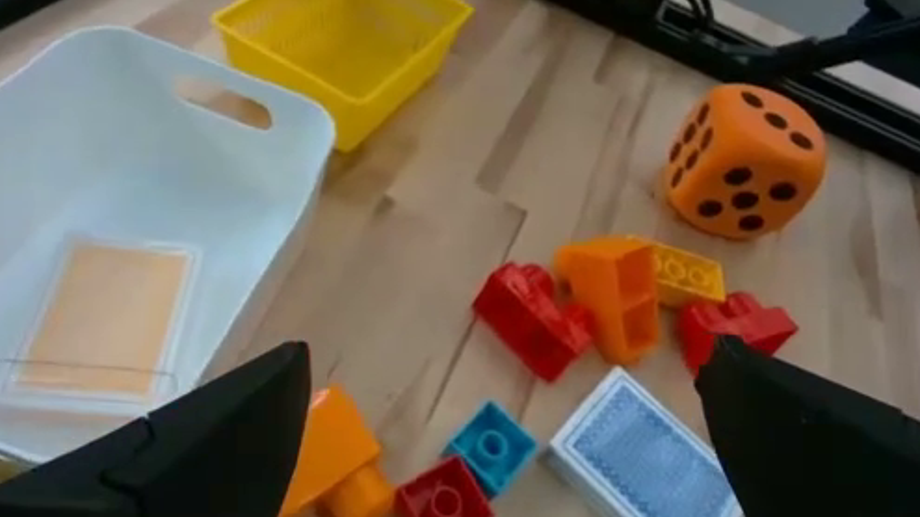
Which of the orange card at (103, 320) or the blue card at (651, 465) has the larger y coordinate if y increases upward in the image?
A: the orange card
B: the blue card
A: the orange card
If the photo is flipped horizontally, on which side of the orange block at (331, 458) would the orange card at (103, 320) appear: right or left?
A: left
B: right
B: right
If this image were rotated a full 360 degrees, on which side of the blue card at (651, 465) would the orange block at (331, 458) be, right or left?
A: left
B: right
A: left
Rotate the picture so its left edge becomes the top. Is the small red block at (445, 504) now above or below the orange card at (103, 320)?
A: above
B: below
B: below
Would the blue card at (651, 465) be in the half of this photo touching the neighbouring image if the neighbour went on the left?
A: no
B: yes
A: no
